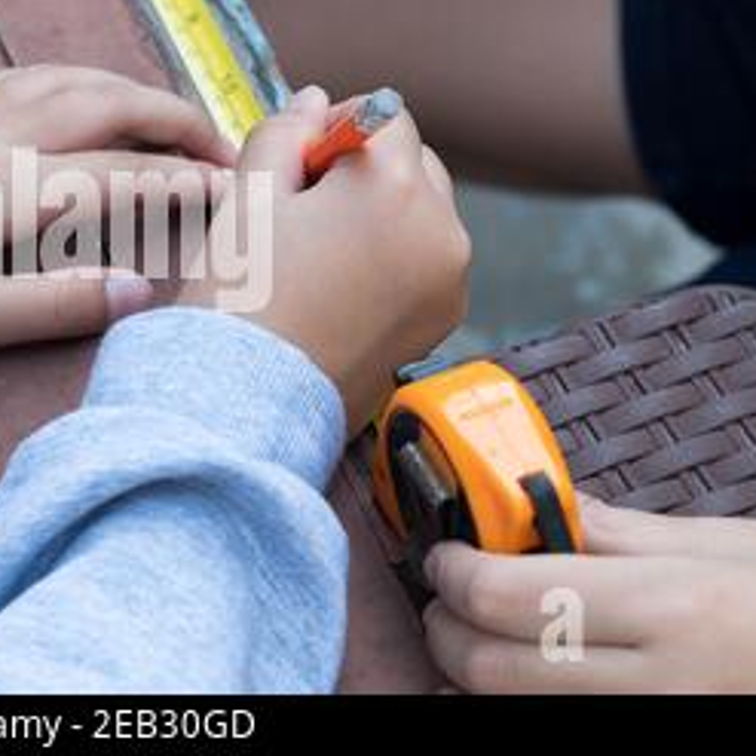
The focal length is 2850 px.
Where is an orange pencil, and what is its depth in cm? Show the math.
Position in the image: (353, 133)
Edge pixels: (307, 169), (399, 96)
Apparent size = sqrt((399 - 307)^2 + (169 - 96)^2) = 117 px
True size: about 4.0 cm
Depth = focal length * true size / apparent size = 2850 * 4.0 / 117 = 97.4 cm
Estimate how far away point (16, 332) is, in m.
0.979
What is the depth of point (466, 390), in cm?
89.9
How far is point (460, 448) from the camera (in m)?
0.881
